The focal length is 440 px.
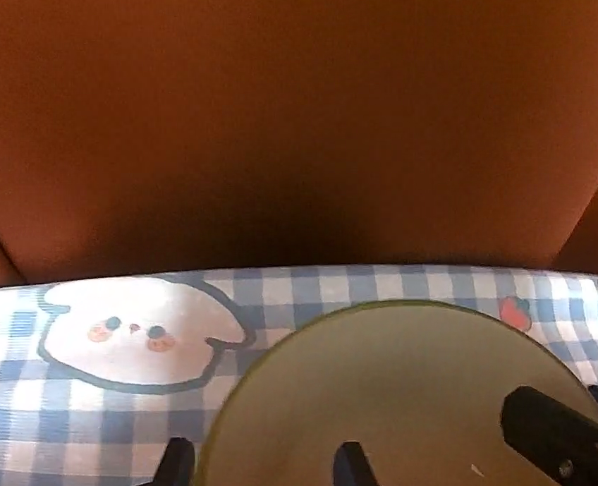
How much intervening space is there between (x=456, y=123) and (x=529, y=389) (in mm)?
126

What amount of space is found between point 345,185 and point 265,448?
0.458ft

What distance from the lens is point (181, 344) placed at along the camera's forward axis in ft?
0.63

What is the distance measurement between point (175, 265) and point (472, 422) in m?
0.17

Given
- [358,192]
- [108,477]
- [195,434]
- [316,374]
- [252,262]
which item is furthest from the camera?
[252,262]

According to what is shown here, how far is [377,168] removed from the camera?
206 mm

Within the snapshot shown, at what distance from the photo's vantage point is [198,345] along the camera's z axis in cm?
19.2

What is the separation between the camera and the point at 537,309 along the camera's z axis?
0.776 feet

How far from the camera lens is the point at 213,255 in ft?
0.76

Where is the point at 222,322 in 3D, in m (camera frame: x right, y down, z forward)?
(-0.037, 0.038, 0.204)

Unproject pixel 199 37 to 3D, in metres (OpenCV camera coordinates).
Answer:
(-0.035, -0.079, 0.148)

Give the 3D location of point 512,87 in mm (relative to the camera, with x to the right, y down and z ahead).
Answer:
(99, -77, 178)

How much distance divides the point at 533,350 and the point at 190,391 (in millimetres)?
137

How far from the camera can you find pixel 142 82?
0.16 metres

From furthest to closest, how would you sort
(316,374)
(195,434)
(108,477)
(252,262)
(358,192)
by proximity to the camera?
(252,262)
(358,192)
(195,434)
(108,477)
(316,374)

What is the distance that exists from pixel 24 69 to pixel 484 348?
0.632ft

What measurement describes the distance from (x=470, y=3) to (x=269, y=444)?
176mm

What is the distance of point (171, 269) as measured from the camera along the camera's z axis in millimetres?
232

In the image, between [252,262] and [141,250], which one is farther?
[252,262]

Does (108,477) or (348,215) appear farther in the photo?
(348,215)

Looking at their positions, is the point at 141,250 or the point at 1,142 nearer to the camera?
the point at 1,142

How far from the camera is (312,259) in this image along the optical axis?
0.798 ft

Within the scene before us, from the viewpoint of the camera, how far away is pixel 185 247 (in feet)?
0.73
